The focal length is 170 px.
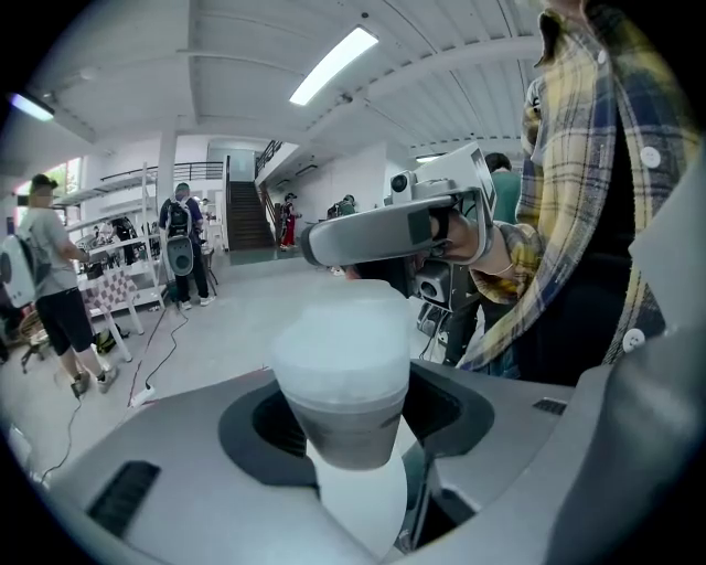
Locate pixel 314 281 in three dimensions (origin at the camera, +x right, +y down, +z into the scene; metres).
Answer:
(-0.712, 0.023, 2.939)

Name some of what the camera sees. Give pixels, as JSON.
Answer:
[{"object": "translucent cotton swab container", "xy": [343, 360]}]

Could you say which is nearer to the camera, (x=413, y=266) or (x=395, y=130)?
(x=413, y=266)

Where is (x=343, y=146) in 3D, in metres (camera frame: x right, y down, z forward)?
(-0.243, -2.957, 3.083)

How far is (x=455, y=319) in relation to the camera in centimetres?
129.6

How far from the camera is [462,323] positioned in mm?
1244

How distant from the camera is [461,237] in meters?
0.13

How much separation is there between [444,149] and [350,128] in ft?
5.95

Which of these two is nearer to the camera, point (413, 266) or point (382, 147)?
point (413, 266)

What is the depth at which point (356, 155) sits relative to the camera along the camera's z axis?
3.25m

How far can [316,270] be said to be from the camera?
3.55 meters

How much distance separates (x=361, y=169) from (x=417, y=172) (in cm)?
389.9

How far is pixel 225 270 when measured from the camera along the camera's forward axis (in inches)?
101.33

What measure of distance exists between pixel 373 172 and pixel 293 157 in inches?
75.33

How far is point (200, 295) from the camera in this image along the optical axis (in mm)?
1800

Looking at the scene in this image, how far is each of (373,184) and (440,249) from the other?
3.60 meters

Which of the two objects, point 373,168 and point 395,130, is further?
point 373,168

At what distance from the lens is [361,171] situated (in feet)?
10.77
